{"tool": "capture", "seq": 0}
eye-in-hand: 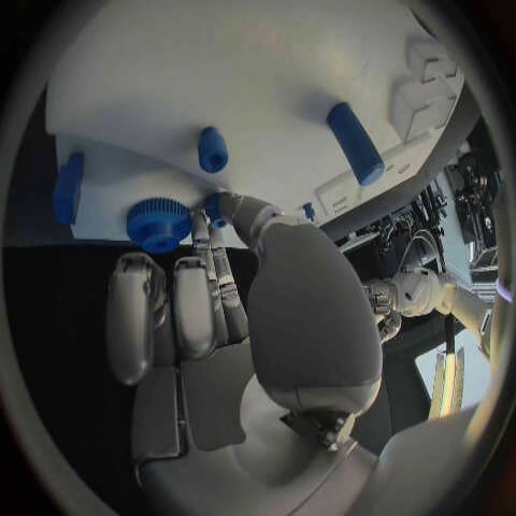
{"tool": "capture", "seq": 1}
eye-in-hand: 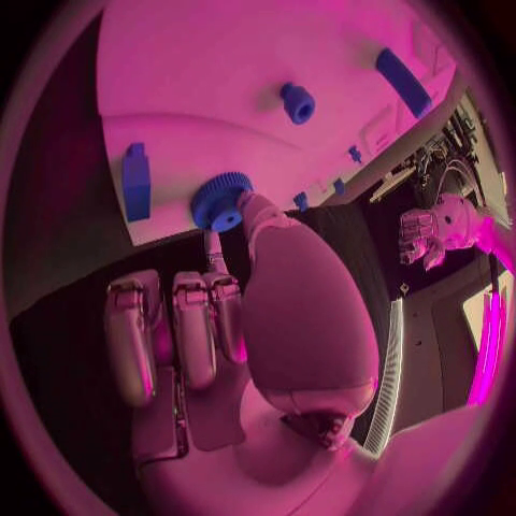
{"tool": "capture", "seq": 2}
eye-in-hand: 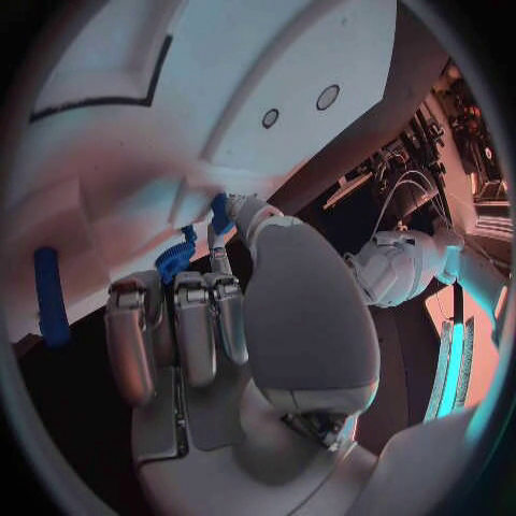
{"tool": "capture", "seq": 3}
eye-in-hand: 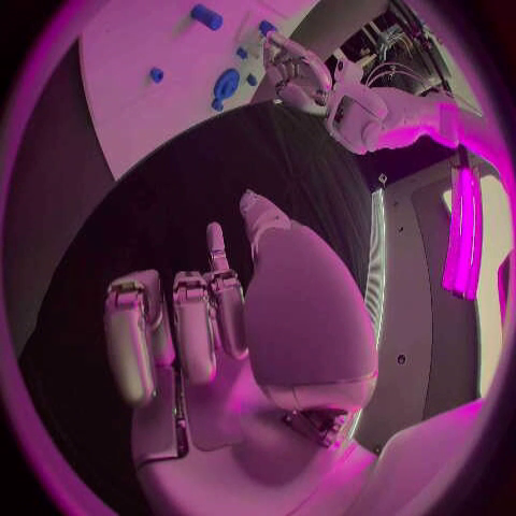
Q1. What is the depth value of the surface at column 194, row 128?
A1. 261 millimeters

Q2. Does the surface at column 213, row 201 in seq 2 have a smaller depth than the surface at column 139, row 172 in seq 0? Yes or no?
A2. no

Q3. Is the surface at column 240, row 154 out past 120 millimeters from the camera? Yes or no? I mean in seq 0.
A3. no

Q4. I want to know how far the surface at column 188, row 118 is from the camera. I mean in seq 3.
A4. 218 millimeters

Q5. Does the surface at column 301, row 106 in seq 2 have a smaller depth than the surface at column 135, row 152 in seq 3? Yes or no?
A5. yes

